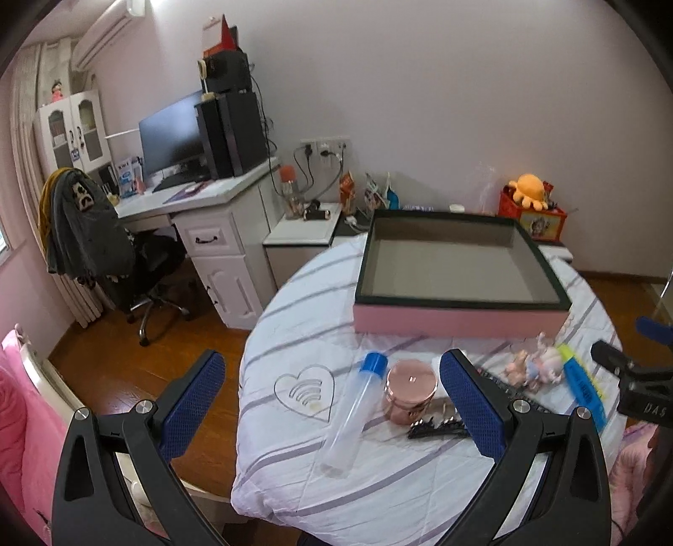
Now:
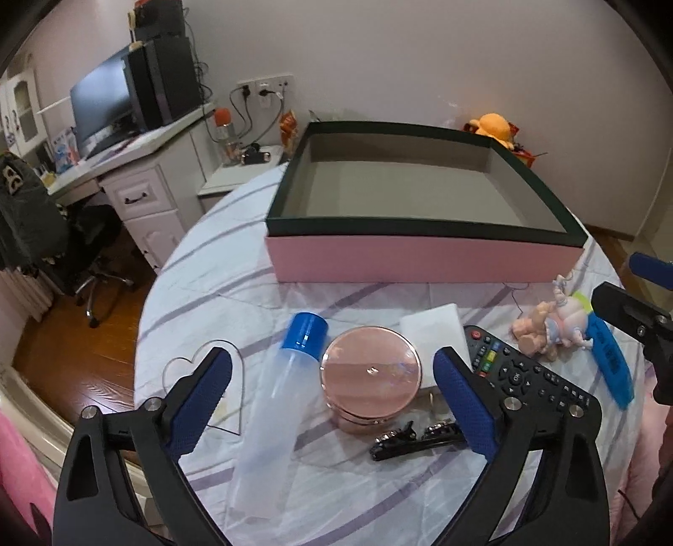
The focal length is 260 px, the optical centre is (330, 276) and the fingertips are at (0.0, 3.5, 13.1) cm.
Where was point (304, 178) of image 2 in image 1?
[372, 256]
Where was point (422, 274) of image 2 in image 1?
[450, 332]
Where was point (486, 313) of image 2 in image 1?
[489, 358]
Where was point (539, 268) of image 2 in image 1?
[534, 328]
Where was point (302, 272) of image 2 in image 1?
[372, 327]
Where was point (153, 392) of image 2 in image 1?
[265, 396]
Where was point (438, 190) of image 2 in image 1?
[468, 268]
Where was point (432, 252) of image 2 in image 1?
[455, 318]
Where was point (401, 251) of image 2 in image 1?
[435, 317]
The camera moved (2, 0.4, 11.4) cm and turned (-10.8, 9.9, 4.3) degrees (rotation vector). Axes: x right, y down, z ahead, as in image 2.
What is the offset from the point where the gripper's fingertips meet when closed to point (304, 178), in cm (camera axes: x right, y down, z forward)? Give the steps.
Same point in image 1: (372, 256)
Lens distortion: too large to triangulate
Depth by eye ~ 27.6 cm
Right of the camera ~ -2.9 cm
Down from the camera ~ -11.0 cm
From the fingertips = (right, down, depth) - fingertips = (-2.9, -11.0, 27.6) - (0.0, 3.5, 13.1) = (-2.9, -14.5, 14.5) cm
If I closed now, would that point be between the fingertips? no
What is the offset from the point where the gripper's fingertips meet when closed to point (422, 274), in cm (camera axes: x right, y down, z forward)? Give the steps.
Same point in image 1: (450, 332)
Lens distortion: too large to triangulate
Depth by eye ~ 18.8 cm
Right of the camera ~ 7.0 cm
Down from the camera ~ -0.2 cm
From the fingertips = (right, down, depth) - fingertips = (7.0, -0.2, 18.8) - (0.0, 3.5, 13.1) = (7.0, -3.7, 5.7) cm
If I closed now, would that point be between the fingertips? no
